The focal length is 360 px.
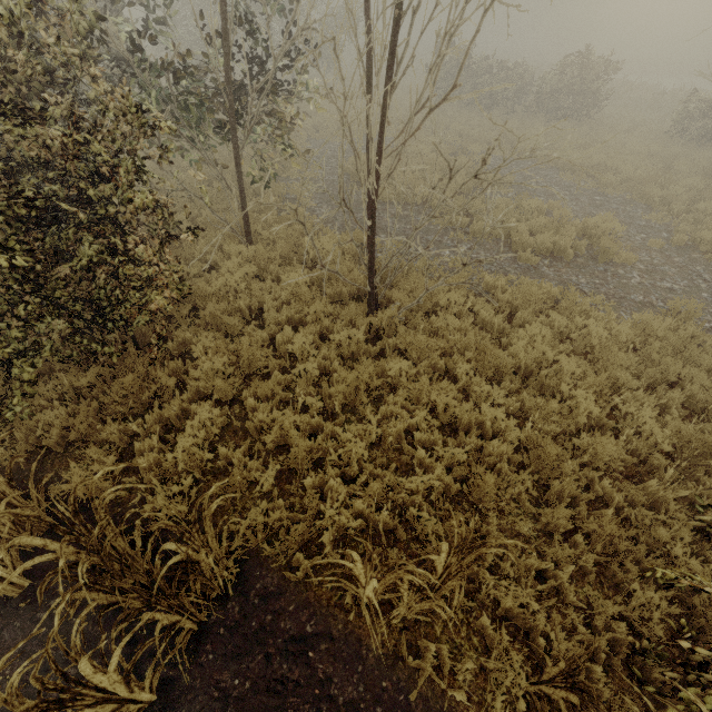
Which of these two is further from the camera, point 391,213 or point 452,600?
point 391,213

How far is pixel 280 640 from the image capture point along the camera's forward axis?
11.2 feet

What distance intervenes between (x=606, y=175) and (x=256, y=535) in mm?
16934

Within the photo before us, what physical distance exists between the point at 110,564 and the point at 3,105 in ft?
14.2

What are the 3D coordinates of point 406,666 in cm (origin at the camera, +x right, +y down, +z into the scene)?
(47, 290, 332)

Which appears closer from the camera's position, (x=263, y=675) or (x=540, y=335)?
(x=263, y=675)

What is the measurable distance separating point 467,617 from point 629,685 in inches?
57.7

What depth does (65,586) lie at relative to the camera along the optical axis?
3.68 metres

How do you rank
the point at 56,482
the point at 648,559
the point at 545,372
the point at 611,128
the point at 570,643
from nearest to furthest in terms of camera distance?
the point at 570,643 → the point at 648,559 → the point at 56,482 → the point at 545,372 → the point at 611,128

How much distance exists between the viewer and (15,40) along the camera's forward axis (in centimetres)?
444

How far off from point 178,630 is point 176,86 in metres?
8.22

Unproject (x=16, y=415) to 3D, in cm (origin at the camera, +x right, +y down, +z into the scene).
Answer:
(-472, 83, 494)

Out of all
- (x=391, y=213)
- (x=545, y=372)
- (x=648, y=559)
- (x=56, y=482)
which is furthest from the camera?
(x=391, y=213)

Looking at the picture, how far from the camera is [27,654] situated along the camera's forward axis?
3.30 meters

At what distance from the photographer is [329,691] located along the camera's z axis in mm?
3184

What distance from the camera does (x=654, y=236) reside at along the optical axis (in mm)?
10531

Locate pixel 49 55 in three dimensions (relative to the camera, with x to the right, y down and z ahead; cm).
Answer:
(-260, -255, 302)

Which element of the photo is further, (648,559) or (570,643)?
(648,559)

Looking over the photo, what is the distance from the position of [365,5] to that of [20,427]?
23.7ft

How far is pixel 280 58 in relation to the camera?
6855 mm

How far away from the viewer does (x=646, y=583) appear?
12.5 feet

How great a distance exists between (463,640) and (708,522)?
8.31 feet

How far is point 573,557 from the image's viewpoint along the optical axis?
150 inches
